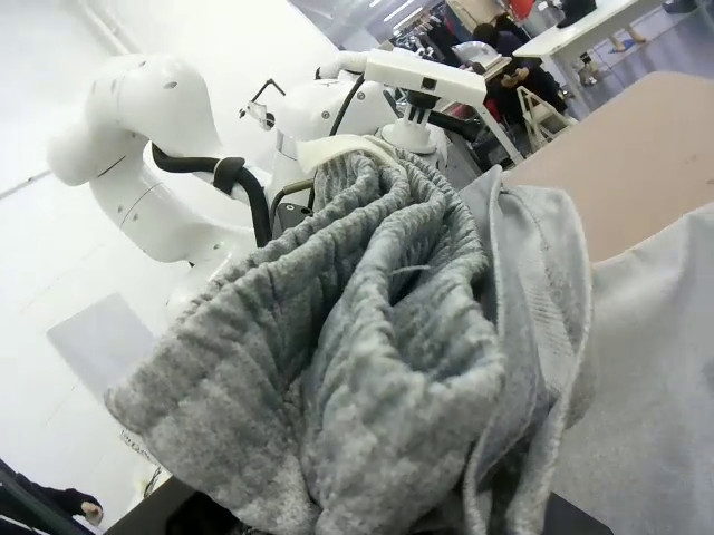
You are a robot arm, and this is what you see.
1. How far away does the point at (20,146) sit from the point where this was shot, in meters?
2.190 meters
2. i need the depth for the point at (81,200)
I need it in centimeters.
276.0 centimeters
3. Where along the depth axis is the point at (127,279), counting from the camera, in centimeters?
284.8 centimeters
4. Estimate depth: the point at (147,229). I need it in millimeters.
598 millimeters
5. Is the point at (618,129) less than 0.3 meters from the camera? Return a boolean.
false
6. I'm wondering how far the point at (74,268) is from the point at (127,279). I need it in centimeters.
47.4 centimeters
